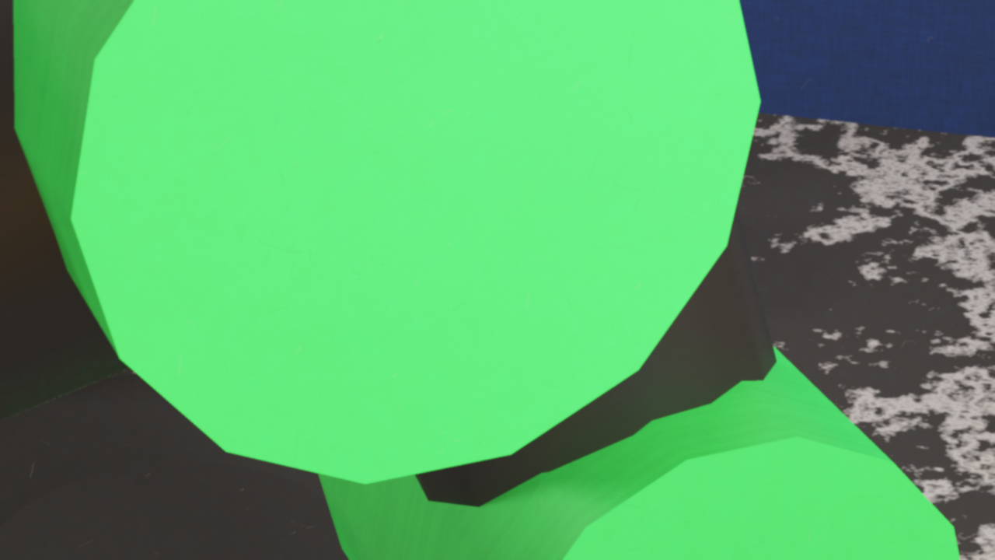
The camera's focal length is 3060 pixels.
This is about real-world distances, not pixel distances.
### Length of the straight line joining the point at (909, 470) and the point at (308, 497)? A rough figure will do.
20 cm

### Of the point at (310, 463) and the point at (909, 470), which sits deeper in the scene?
the point at (909, 470)

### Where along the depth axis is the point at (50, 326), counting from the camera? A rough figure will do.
46 cm

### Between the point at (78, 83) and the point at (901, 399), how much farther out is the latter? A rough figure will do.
63 cm

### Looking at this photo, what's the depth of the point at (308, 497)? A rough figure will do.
99 cm

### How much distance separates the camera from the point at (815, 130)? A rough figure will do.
125 cm

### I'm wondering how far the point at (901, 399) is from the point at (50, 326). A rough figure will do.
62 cm

